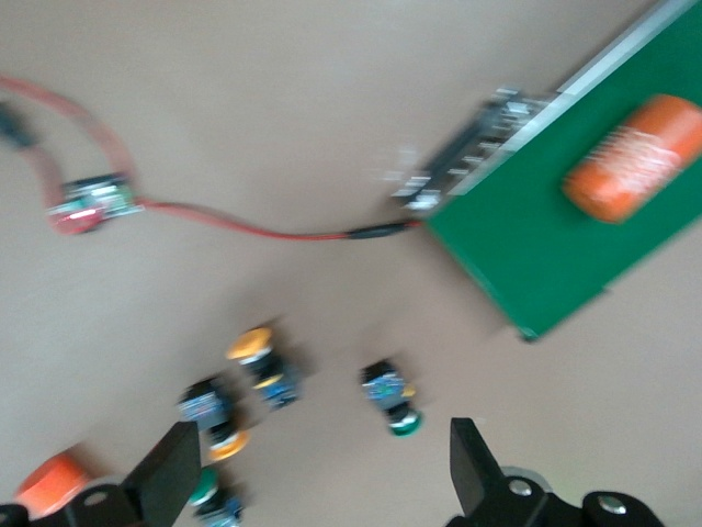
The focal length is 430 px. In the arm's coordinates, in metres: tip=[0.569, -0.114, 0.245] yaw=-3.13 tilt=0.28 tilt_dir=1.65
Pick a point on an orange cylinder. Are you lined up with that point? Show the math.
Orange cylinder: pixel (647, 150)
Spot straight below the gripper: (337, 237)
Gap right in the picture ≈ 0.222 m
Gap up in the picture ≈ 0.083 m
Picture right, in the arm's axes = (cos(yaw), sin(yaw)) = (cos(-3.13), sin(-3.13)) = (-1.000, -0.012)
Picture up, in the arm's axes = (-sin(yaw), cos(yaw)) = (0.012, -1.000)
Move = gap right × picture right + gap up × picture up = 0.222 × (-1.000, -0.012) + 0.083 × (0.012, -1.000) = (-0.221, -0.086) m
Target = tip + move = (0.569, -0.114) + (-0.221, -0.086) = (0.348, -0.200) m
Length of the move = √((-0.221)² + (-0.086)²) = 0.237 m
Lined up (within 0.02 m)? 0.237 ≥ 0.02, so no
